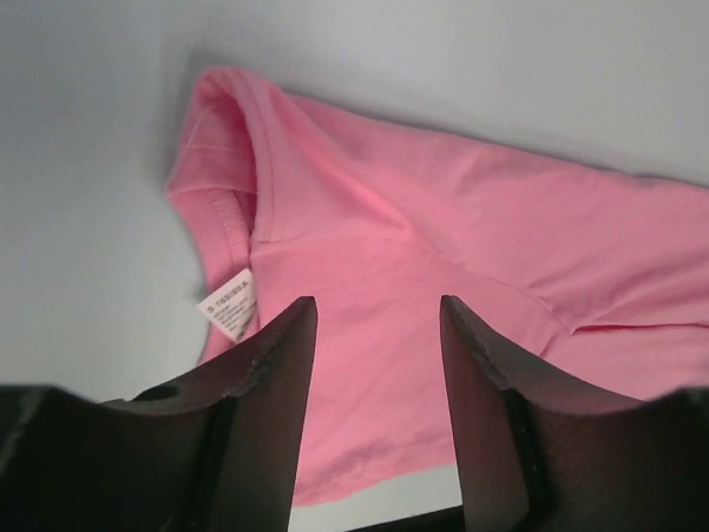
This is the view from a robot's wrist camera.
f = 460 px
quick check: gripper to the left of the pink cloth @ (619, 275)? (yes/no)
yes
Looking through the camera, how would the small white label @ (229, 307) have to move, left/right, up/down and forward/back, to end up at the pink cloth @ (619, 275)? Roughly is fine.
right 24 cm, up 1 cm and forward 11 cm
